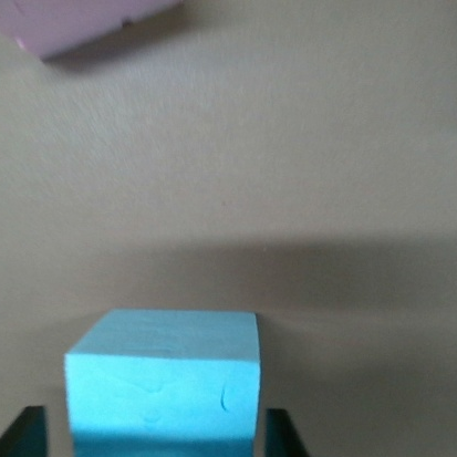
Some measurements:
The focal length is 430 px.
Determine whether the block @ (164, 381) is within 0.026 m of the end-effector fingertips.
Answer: No
